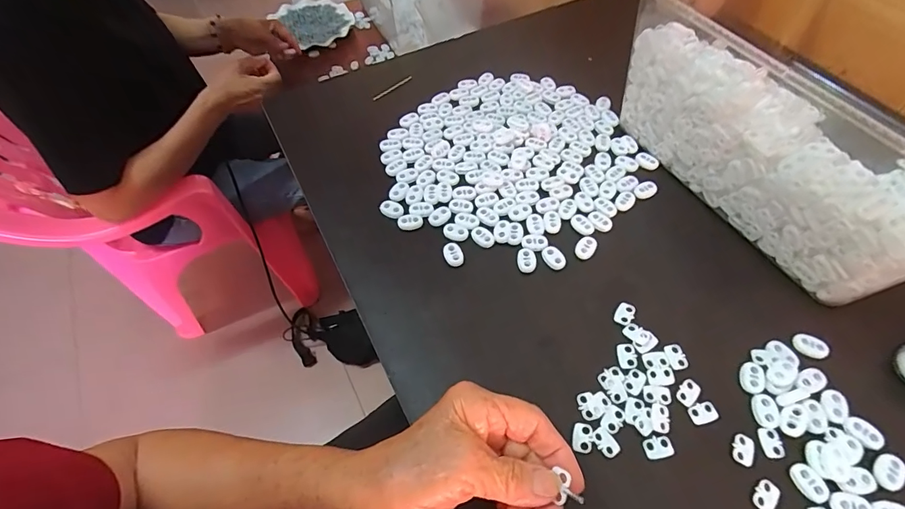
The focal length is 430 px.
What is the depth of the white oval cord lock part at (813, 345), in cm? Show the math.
Opposite edges: (791, 339), (829, 353)
Physical span ≈ 3.0 cm
Span in pixels = √((829 − 791)² + (353 − 339)²) = 40 px
Distance from the camera = focal length × physical span ÷ span in pixels = 430 × 3.0 ÷ 40 = 32.2 cm
